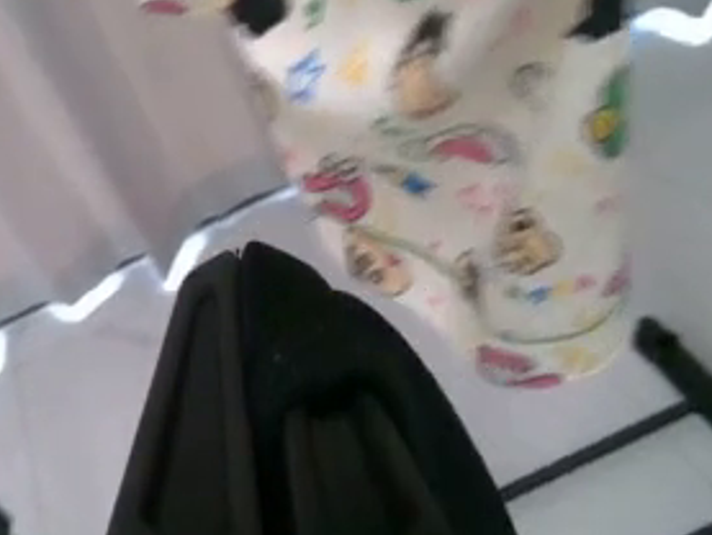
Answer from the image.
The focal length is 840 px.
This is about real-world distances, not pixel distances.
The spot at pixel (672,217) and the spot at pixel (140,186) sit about 775 mm from each other.
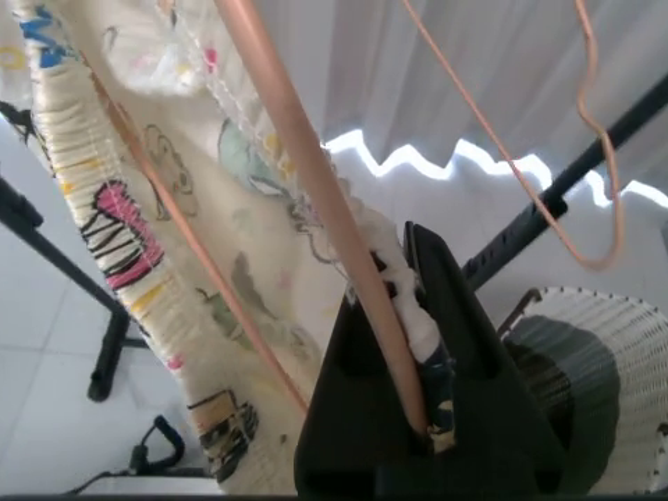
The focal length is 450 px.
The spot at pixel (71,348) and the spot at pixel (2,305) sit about 198 mm from each other.
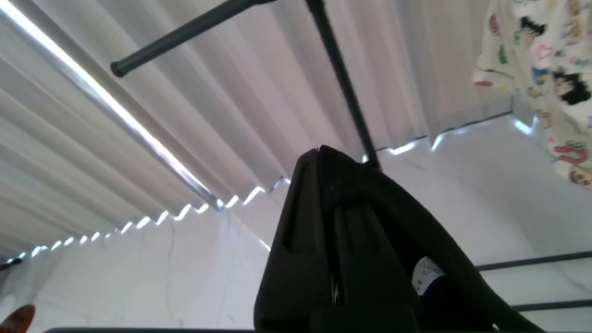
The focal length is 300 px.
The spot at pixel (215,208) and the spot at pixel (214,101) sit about 722 mm from each other.
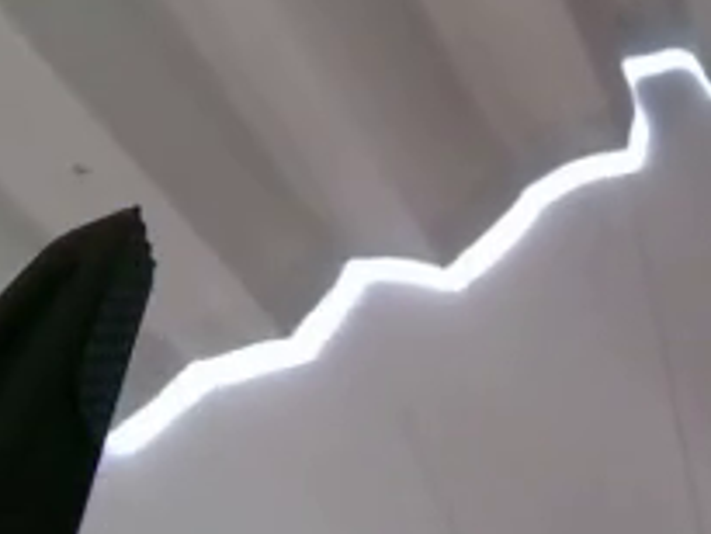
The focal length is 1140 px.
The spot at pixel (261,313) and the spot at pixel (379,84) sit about 316 mm from each other.
